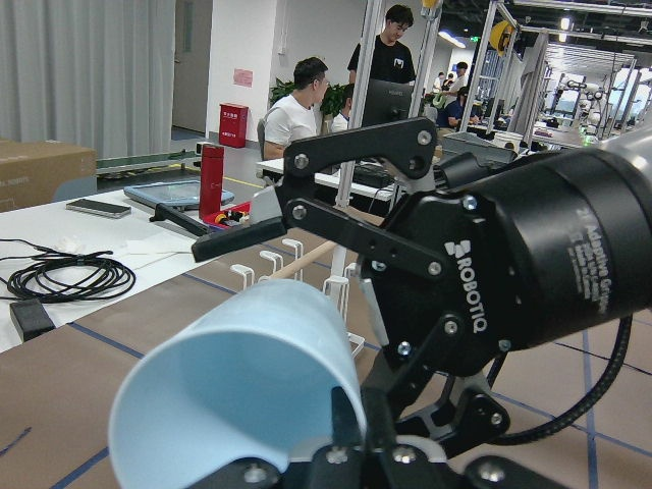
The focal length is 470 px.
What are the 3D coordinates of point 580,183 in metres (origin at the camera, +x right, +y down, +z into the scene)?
(0.097, -0.024, 0.182)

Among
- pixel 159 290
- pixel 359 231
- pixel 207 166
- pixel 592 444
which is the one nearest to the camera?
pixel 359 231

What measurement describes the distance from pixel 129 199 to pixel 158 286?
742 mm

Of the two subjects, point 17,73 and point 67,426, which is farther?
point 17,73

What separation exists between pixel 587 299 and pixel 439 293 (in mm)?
54

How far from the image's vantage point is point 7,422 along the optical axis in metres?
0.51

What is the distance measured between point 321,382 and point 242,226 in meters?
0.07

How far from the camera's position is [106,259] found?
105.7cm

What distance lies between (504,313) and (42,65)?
407.0 centimetres

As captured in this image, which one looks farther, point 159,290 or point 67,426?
point 159,290

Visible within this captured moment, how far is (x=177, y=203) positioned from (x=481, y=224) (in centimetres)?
133.1

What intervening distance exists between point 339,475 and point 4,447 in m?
0.52

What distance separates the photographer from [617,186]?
7.06 inches

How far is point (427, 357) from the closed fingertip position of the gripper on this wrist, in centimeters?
4.4

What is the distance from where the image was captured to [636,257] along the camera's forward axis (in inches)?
6.87

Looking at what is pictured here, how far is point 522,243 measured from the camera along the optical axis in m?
0.17

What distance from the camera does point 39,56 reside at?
3357mm

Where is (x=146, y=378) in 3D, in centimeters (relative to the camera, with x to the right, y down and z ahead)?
(-5.7, 4.1, 14.8)

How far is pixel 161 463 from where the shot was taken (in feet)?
0.49

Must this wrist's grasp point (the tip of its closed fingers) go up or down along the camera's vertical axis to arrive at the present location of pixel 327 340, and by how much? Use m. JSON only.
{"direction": "up", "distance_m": 0.027}

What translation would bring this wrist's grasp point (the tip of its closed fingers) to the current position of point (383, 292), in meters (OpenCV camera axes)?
(0.010, -0.038, 0.034)

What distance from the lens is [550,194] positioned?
0.18 meters

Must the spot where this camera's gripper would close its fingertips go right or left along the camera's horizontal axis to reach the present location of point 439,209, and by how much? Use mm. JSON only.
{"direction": "right", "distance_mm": 32}

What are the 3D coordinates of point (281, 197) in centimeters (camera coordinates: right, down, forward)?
(-1.8, -1.9, 18.3)

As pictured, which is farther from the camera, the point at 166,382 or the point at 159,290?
the point at 159,290

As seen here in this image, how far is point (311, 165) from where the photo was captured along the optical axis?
7.04 inches

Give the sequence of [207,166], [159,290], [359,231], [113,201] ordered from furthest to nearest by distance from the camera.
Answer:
1. [113,201]
2. [207,166]
3. [159,290]
4. [359,231]
